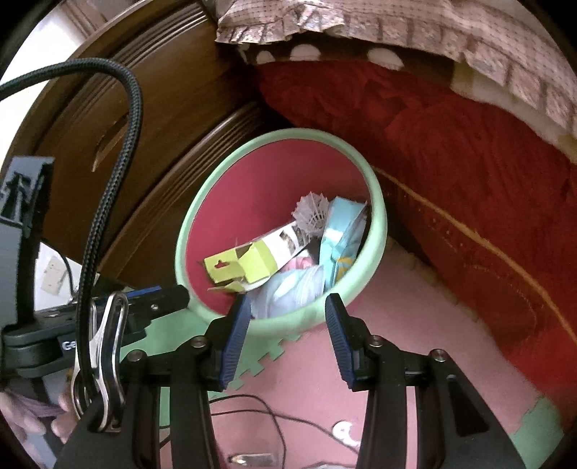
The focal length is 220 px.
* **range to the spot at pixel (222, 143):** 26.5 centimeters
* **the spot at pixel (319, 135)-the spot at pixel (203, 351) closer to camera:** the spot at pixel (203, 351)
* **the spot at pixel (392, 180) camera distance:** 22.8 centimeters
